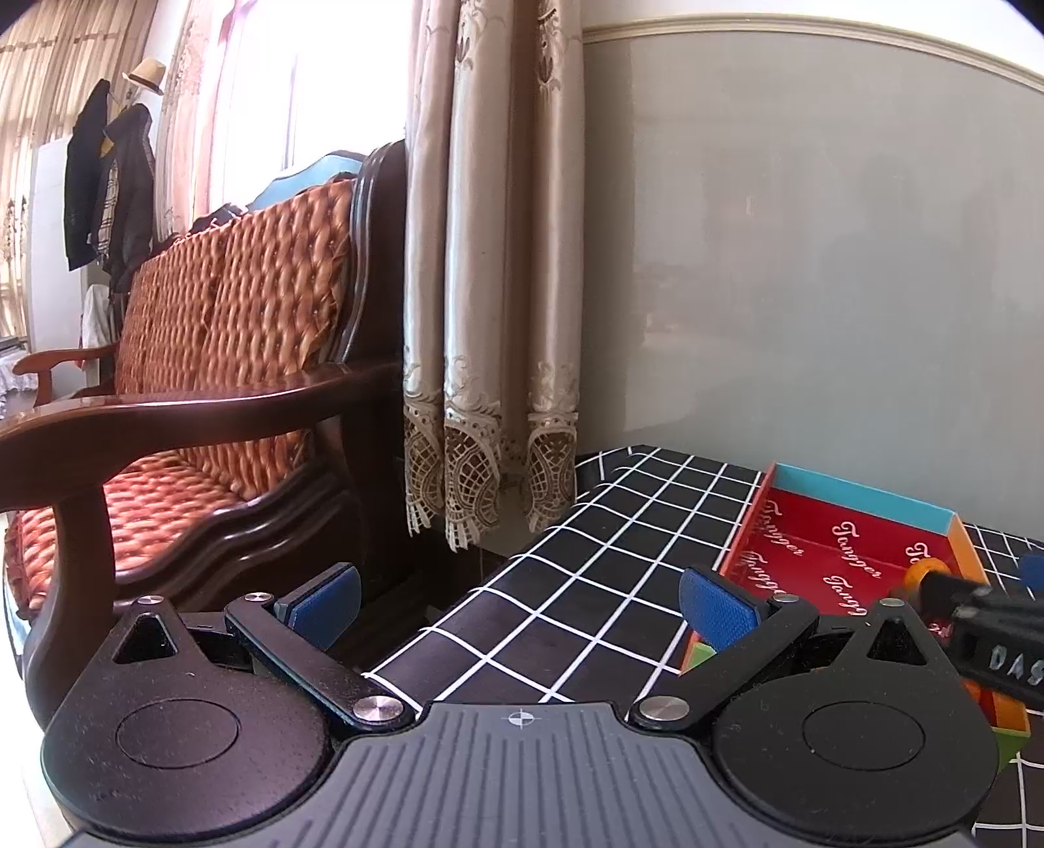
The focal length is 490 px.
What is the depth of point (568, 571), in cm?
31.2
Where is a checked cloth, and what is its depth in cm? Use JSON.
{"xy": [588, 588], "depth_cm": 29.6}
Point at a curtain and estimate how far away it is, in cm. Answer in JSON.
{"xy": [490, 261], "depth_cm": 49.1}
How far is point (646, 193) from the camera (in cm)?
51.7
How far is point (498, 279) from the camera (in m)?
0.504
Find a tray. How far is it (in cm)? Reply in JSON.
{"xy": [849, 503], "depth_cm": 31.7}
